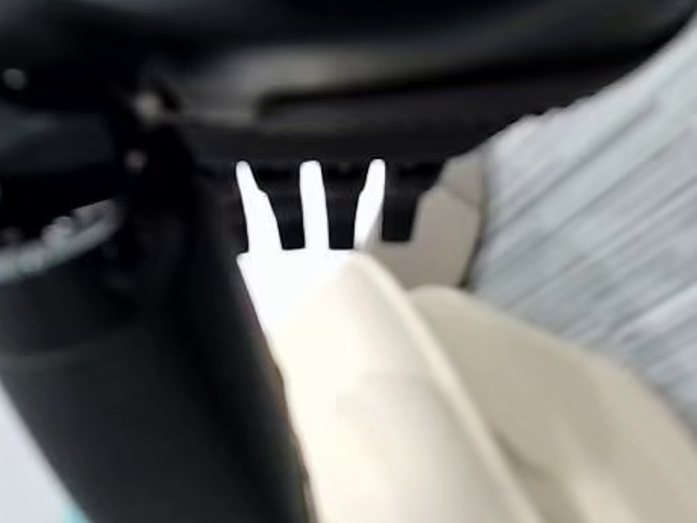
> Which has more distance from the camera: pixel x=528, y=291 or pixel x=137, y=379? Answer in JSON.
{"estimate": "pixel x=528, y=291"}
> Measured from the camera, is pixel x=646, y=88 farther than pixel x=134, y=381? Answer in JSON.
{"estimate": true}
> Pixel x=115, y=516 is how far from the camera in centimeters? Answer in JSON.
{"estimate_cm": 7.5}
